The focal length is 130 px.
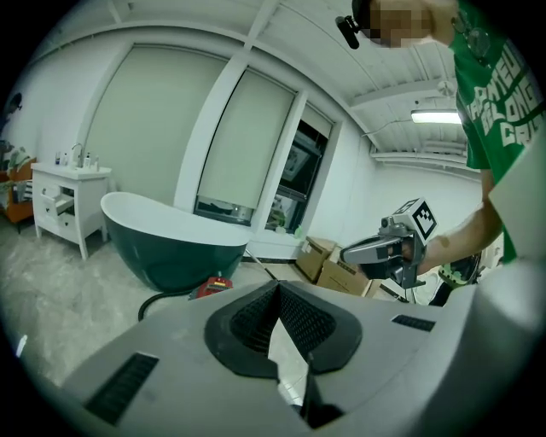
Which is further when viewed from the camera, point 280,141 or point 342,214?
point 342,214

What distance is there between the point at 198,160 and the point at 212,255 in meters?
0.97

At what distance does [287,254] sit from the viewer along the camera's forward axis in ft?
6.37

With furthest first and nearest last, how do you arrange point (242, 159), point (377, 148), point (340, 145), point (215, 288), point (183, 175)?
point (377, 148) > point (340, 145) > point (242, 159) > point (183, 175) > point (215, 288)

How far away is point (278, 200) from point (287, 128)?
1.01 meters

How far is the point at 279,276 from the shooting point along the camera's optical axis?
1.61 meters

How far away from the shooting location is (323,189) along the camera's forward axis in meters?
1.85

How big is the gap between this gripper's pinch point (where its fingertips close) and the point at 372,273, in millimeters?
201

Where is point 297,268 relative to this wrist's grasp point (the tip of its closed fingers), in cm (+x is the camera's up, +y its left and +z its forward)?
(-70.5, -33.6, 181.1)

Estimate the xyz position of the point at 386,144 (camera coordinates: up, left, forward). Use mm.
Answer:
(1517, -2243, 1923)

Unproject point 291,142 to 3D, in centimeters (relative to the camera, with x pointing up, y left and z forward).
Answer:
(95.0, -20.2, 146.4)

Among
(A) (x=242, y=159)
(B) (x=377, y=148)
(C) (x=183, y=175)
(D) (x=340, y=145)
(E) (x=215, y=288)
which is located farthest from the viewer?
(B) (x=377, y=148)

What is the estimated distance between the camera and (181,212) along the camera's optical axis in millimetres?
1109

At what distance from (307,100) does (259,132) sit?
0.96m

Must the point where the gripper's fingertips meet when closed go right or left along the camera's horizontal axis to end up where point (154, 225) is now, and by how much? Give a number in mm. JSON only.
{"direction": "left", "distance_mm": 1098}

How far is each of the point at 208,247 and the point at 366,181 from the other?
9.443 ft

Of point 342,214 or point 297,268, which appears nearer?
point 297,268

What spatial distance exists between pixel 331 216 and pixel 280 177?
1127 mm

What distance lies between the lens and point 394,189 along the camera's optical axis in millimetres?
1992

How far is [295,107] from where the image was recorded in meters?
1.39

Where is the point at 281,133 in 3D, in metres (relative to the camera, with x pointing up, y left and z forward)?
(1.140, -0.091, 1.532)

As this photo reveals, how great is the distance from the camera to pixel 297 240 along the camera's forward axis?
196.7cm

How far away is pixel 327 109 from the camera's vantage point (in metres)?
1.56

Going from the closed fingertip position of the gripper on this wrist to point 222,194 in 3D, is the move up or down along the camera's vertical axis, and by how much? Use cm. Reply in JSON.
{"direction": "up", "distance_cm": 36.0}

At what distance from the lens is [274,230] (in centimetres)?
205.0

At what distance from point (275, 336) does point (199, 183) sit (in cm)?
166.0

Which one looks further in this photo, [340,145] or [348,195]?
[348,195]
